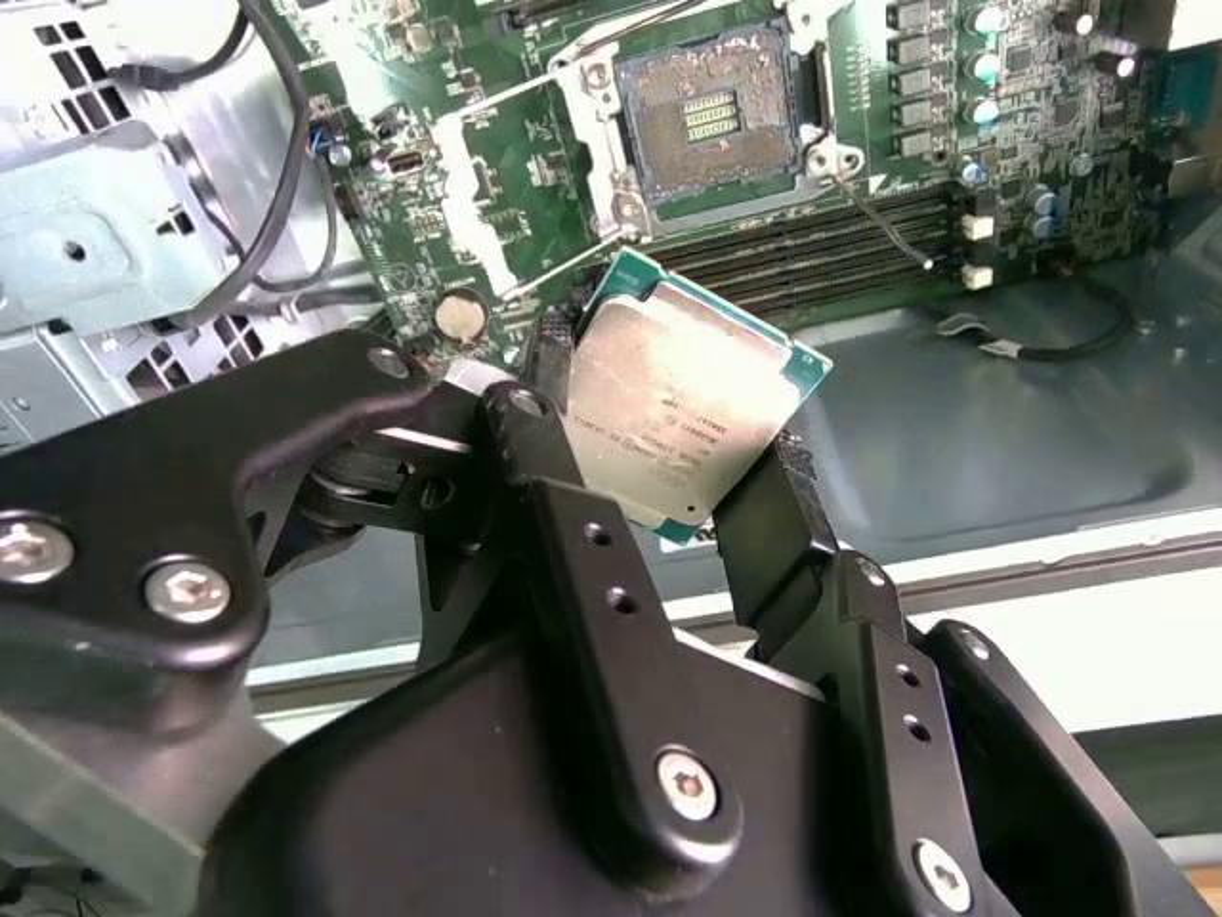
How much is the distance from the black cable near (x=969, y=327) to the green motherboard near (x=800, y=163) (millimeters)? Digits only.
91
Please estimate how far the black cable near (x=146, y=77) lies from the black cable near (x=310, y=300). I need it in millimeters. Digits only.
98
